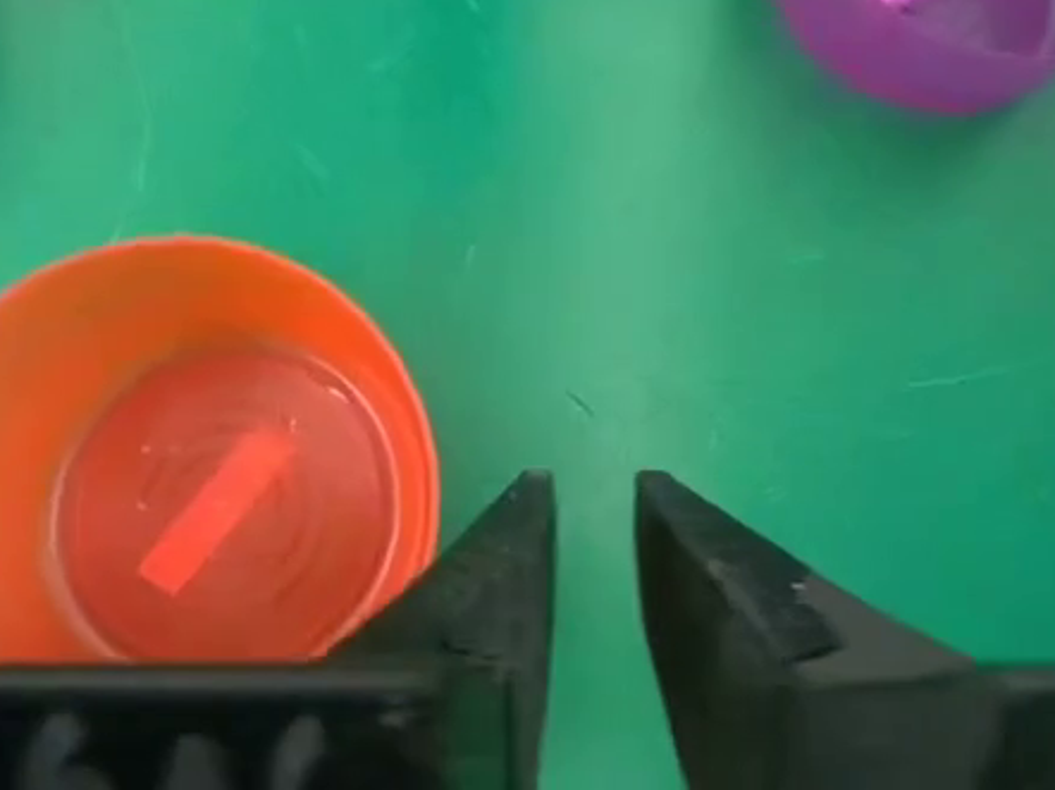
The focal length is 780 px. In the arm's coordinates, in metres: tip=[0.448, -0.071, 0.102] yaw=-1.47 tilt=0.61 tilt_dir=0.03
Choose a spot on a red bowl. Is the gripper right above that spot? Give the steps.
Red bowl: pixel (146, 480)
Spot straight below the gripper: (546, 534)
Gap right in the image ~ -0.103 m
Gap up in the image ~ 0.012 m
Image right, in the arm's axes = (cos(yaw), sin(yaw)) = (cos(-1.47), sin(-1.47)) = (0.101, -0.995)
Image up, in the arm's axes = (-sin(yaw), cos(yaw)) = (0.995, 0.101)
Move = gap right * image right + gap up * image up = -0.103 * (0.101, -0.995) + 0.012 * (0.995, 0.101) = (0.002, 0.104) m
New position = tip + move = (0.448, -0.071) + (0.002, 0.104) = (0.450, 0.033) m
Distance to move = sqrt(0.002**2 + 0.104**2) = 0.104 m
Lined up (within 0.02 m)? 0.104 >= 0.02, so no
